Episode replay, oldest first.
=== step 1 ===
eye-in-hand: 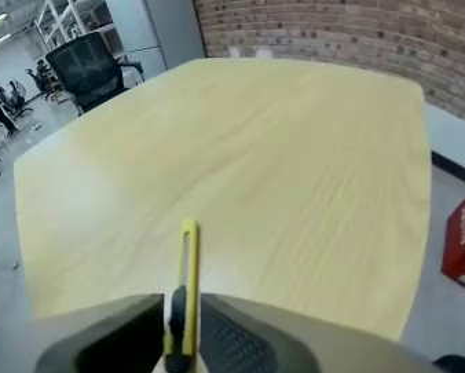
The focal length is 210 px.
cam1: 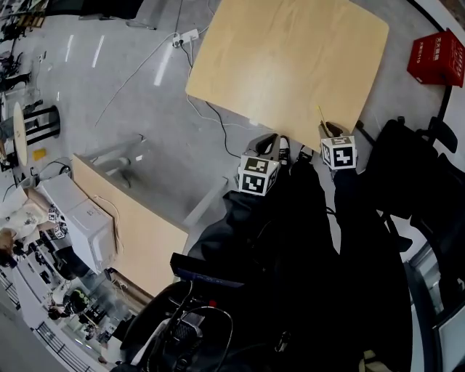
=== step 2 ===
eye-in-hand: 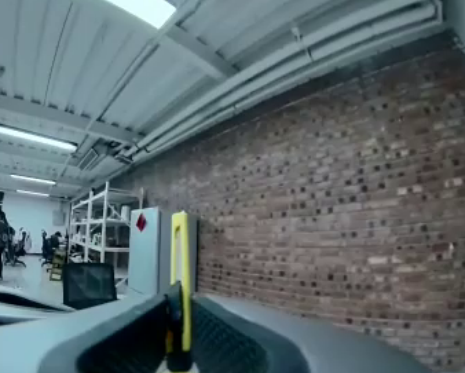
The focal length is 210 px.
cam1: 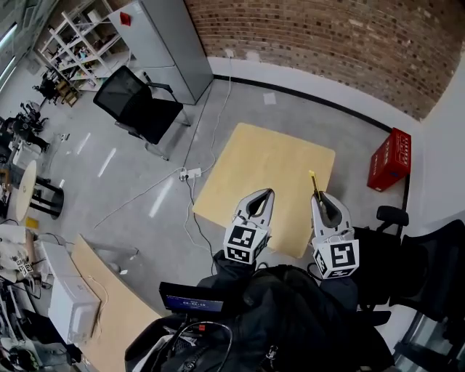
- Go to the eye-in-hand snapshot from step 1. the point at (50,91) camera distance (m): 3.52
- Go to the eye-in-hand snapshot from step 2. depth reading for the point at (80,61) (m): 1.41
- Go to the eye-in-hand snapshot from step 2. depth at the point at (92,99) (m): 1.97
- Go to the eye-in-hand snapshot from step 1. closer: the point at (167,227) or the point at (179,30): point at (167,227)
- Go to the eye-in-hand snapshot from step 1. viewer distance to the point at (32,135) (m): 2.26
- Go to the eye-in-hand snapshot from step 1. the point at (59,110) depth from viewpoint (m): 2.82
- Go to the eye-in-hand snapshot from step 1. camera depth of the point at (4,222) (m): 1.07
